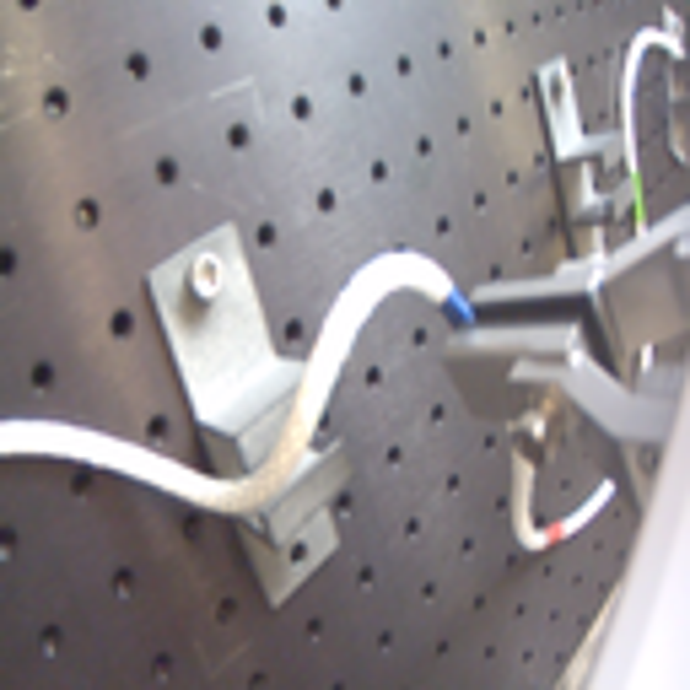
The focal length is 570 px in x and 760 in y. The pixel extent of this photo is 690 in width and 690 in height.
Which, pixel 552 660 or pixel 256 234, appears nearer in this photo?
pixel 256 234

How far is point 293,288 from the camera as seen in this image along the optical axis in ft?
0.578

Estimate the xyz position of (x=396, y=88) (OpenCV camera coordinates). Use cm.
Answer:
(1.7, -7.1, 19.8)

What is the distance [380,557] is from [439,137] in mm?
121

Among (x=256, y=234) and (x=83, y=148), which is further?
(x=256, y=234)

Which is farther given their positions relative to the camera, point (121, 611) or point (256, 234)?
point (256, 234)

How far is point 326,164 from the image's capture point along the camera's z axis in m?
0.181

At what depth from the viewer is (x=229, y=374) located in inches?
6.31

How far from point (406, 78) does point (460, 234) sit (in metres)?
0.051

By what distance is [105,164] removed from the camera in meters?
0.139

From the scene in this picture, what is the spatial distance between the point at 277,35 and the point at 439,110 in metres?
0.072

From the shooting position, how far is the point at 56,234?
0.434 ft

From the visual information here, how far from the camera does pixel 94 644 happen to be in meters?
0.140

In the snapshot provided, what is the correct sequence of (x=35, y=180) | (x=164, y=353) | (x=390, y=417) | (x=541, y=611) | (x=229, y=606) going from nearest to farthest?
(x=35, y=180) < (x=164, y=353) < (x=229, y=606) < (x=390, y=417) < (x=541, y=611)

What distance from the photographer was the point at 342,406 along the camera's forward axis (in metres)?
0.189

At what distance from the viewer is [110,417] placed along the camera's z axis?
0.143 m

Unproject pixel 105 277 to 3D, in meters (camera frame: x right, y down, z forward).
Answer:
(-0.065, -0.014, 0.141)

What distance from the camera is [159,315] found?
14.8 centimetres

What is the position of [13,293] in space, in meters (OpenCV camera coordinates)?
(-0.085, -0.011, 0.126)

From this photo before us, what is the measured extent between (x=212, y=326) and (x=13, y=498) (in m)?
0.066

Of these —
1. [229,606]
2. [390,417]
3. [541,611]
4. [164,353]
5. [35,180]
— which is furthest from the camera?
[541,611]

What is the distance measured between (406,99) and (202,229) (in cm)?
8.9

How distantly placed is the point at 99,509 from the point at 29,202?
64 mm
